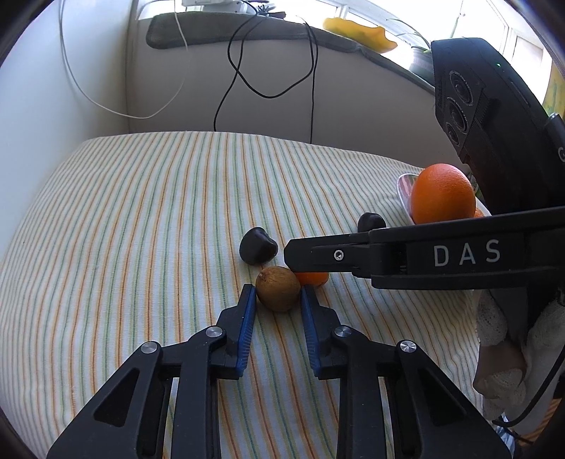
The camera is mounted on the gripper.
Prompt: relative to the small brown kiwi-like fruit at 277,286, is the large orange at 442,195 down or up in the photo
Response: up

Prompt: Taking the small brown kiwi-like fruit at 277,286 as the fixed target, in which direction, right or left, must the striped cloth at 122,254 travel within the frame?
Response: right

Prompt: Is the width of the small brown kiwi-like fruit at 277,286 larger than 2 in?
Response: No

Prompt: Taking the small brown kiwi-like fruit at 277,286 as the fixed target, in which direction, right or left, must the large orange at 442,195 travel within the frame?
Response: left

